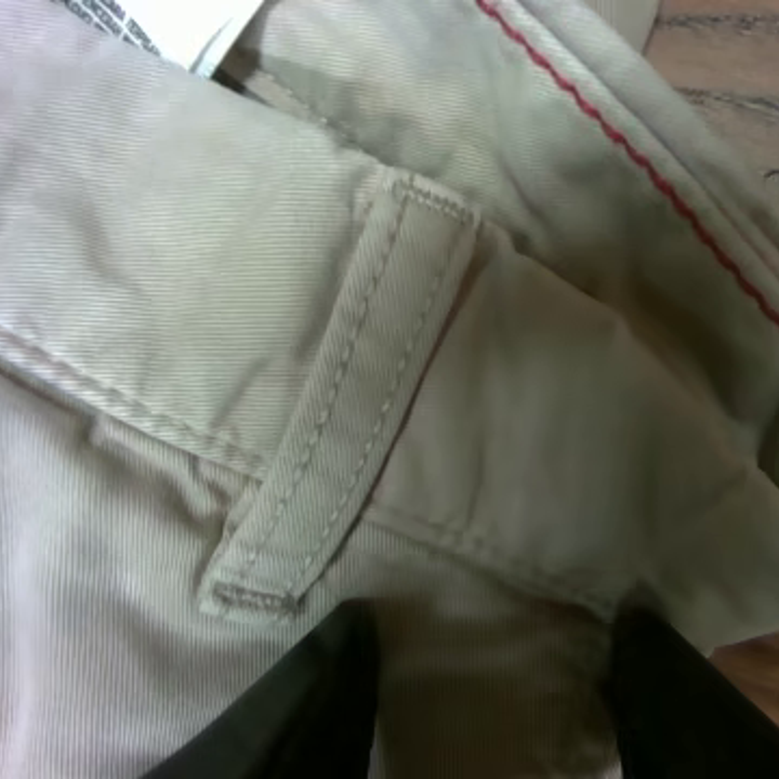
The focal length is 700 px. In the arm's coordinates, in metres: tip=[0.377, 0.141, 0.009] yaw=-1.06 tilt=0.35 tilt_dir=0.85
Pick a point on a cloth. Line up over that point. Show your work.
Cloth: pixel (399, 338)
Spot straight below the gripper: (493, 631)
Offset right in the image ≈ -0.012 m
Offset up in the image ≈ 0.041 m
Image right, in the arm's axes = (cos(yaw), sin(yaw)) = (cos(-1.06), sin(-1.06)) = (0.489, -0.872)
Image up, in the arm's axes = (-sin(yaw), cos(yaw)) = (0.872, 0.489)
Move = offset right * image right + offset up * image up = -0.012 * (0.489, -0.872) + 0.041 * (0.872, 0.489) = (0.030, 0.031) m
Target = tip + move = (0.377, 0.141) + (0.030, 0.031) = (0.407, 0.172) m
Distance to move = sqrt(0.030^2 + 0.031^2) = 0.043 m
Lined up to begin with (within 0.02 m)? 0.043 >= 0.02, so no
